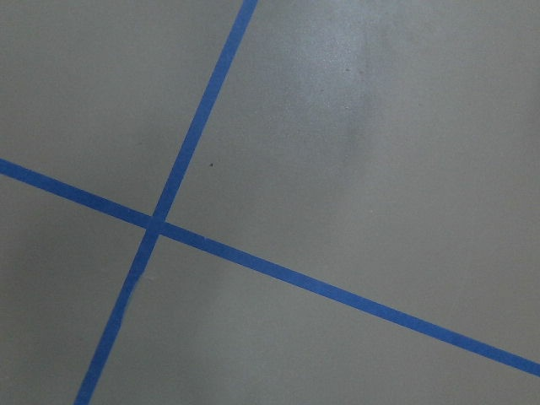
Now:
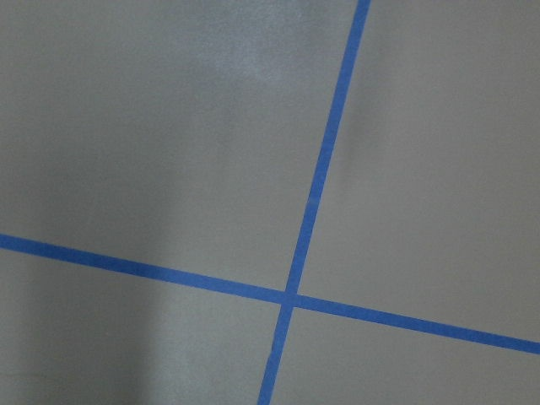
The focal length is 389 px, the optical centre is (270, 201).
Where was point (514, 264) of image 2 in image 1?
out of view
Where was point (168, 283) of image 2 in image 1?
[505, 366]
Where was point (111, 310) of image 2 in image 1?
[456, 385]
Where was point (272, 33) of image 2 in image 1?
out of view
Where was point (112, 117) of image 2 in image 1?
[482, 213]
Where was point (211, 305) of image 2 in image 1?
[536, 390]
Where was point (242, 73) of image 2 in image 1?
out of view
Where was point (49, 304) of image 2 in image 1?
[407, 372]
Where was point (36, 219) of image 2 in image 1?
[409, 295]
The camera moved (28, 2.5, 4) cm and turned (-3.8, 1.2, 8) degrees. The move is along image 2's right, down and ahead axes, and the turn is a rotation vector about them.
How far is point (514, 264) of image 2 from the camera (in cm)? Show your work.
In image 1: out of view, so can't triangulate
Depth ≈ 33.3 cm
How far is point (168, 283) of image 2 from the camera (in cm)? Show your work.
In image 1: (505, 366)
Lens distortion: small
Corrected for the turn = (505, 366) rotated by (3.8, -1.2, -8) degrees = (507, 302)
Disparity in x = 507 − 168 = 339 px
Pixels from centre = 507 − 270 = 237 px
Depth = (focal length × move right − pixels from centre × move ahead) / disparity = (389 × 28 − 237 × 4) / 339 = (10892 − 948) / 339 = 9944 / 339 = 29.3 cm
